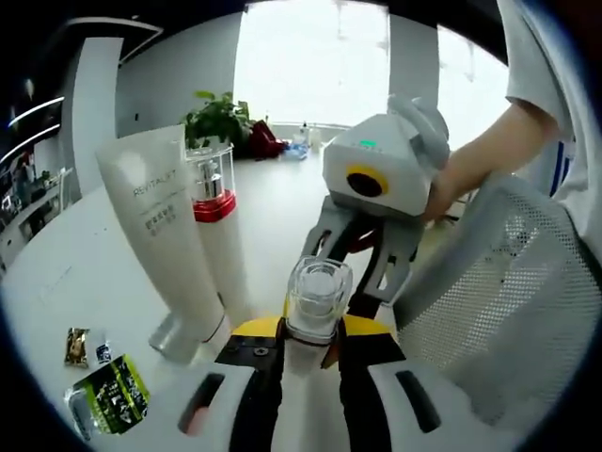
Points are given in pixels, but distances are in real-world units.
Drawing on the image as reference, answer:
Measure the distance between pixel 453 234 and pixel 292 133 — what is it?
2.24 meters

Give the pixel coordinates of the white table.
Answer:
(56,282)

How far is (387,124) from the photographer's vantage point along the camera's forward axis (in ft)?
0.35

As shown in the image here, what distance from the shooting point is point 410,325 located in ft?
0.64

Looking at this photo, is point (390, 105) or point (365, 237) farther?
point (365, 237)

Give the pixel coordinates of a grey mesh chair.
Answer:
[513,301]

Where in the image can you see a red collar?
[214, 212]

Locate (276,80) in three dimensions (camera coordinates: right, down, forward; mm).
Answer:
(-329, -1654, 1815)

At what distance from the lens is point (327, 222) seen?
16.5cm

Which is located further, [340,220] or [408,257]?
[340,220]

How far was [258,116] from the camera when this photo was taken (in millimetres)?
2050

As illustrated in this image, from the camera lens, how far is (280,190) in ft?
1.73

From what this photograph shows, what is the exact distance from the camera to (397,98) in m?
0.10

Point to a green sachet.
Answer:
[105, 405]

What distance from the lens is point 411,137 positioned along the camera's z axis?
0.10 m

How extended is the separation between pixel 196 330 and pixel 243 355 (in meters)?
0.09

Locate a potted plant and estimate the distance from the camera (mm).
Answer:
[216, 115], 681 mm

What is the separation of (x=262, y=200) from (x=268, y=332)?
0.41 metres

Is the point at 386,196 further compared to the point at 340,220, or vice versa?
the point at 340,220

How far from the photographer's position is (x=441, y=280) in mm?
178

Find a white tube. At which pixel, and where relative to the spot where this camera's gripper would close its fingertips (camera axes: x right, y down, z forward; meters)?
(165, 221), offset (-0.071, -0.053, -0.037)

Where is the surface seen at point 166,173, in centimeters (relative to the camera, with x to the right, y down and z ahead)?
(-7.5, -2.8, 8.6)

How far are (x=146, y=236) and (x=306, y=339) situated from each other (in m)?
0.10
